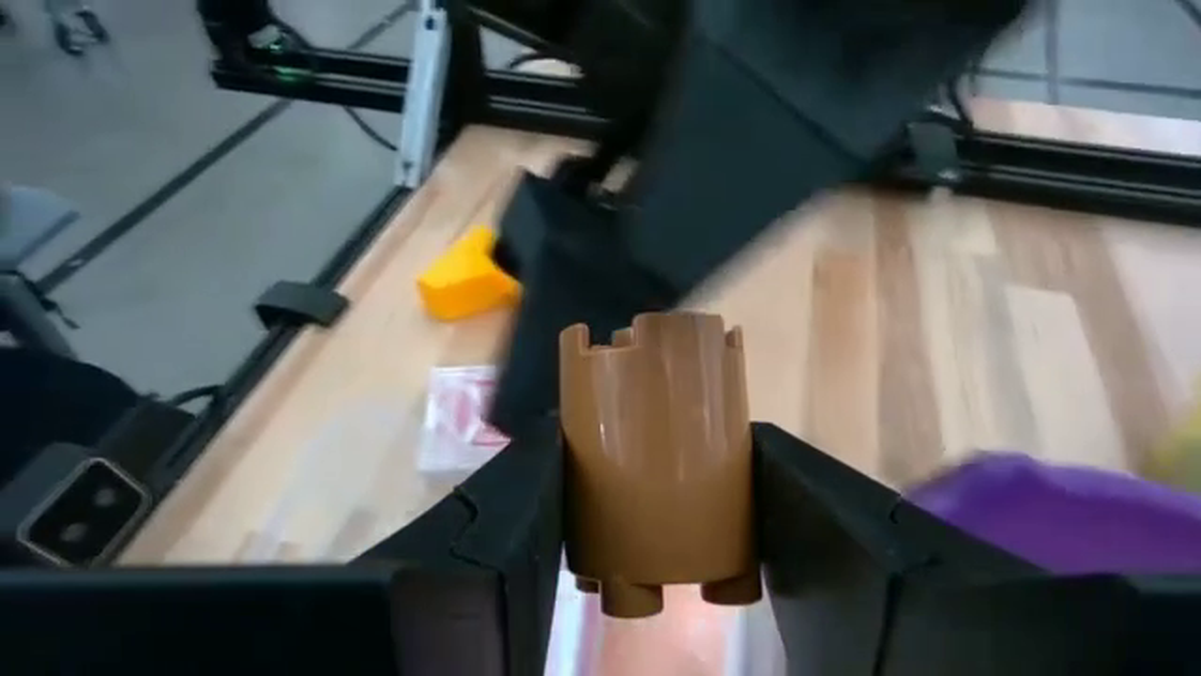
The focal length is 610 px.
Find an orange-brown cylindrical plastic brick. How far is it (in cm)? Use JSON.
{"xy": [652, 387], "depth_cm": 9.1}
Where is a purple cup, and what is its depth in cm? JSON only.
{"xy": [1085, 519], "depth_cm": 18.4}
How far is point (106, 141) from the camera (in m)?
2.107
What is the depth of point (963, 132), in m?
0.513
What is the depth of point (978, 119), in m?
0.566
